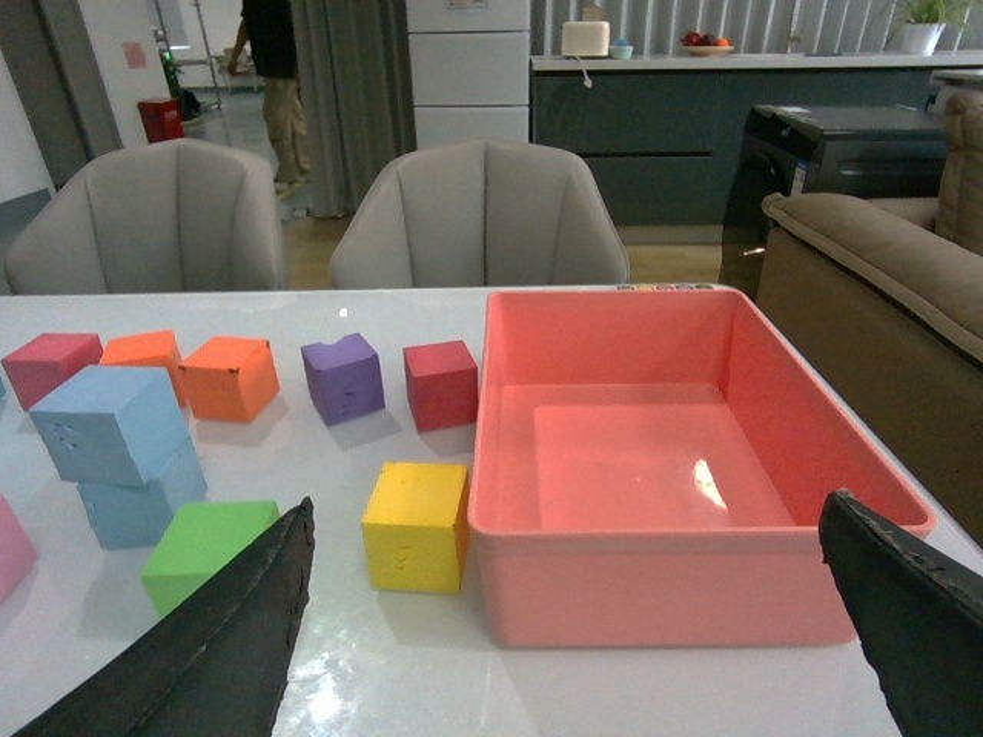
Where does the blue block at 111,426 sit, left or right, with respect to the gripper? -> Left
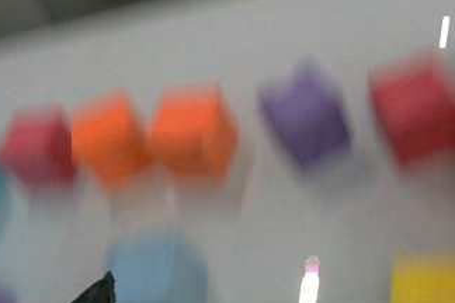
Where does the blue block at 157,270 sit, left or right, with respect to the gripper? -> Left
